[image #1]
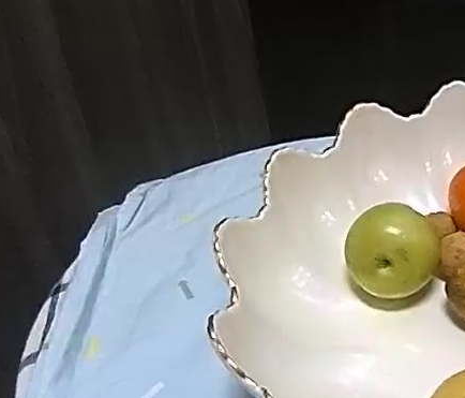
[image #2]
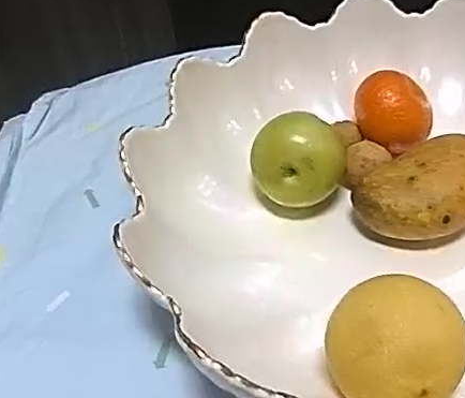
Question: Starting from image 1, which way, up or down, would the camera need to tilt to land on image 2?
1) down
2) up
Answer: 1

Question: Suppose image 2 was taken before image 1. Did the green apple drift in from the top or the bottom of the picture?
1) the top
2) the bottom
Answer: 1

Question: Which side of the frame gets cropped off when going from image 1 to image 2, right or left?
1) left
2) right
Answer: 1

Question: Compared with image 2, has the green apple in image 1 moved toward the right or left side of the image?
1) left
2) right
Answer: 2

